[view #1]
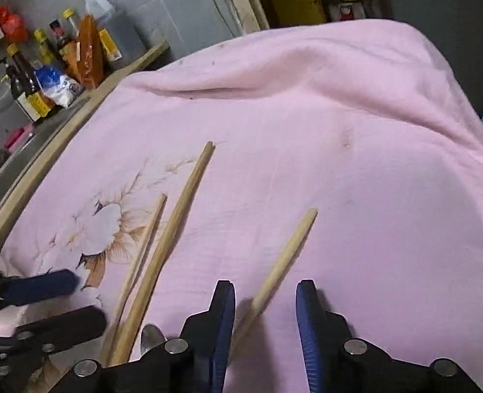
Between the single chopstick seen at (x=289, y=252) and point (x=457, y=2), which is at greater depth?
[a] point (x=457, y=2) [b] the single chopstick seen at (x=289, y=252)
a
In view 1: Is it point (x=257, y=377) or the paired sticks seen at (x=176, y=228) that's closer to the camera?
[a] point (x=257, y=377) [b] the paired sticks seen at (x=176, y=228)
a
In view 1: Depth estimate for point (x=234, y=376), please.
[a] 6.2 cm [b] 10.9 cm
b
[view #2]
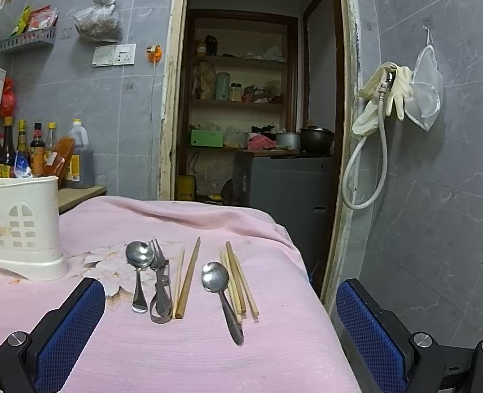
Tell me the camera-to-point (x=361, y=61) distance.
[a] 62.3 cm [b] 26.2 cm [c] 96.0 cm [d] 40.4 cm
c
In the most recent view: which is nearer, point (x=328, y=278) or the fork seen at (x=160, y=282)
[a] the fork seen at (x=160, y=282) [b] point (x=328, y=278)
a
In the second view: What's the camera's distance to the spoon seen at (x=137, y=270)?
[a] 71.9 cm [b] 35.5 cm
b
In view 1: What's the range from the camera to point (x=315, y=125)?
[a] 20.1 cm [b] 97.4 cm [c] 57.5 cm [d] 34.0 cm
a
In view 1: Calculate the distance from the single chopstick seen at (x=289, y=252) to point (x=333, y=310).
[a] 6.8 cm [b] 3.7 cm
b
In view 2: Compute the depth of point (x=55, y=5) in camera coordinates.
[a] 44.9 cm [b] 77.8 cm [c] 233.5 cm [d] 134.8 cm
b
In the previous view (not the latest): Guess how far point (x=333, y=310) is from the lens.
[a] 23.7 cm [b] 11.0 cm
b
